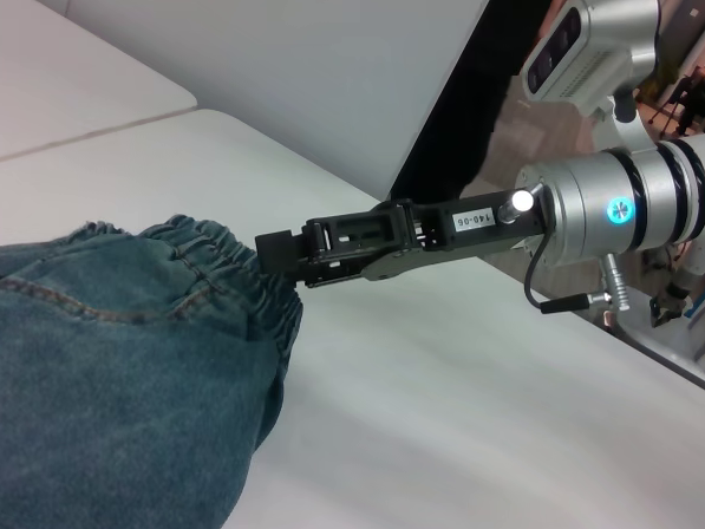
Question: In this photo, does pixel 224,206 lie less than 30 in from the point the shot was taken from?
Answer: Yep.

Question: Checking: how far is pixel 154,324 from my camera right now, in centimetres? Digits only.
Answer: 31.7

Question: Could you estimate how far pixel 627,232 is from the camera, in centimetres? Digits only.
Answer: 33.3

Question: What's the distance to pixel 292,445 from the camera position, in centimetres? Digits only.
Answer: 35.5

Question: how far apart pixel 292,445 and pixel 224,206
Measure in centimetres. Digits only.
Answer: 23.3

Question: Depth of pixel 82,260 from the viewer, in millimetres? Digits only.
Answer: 333

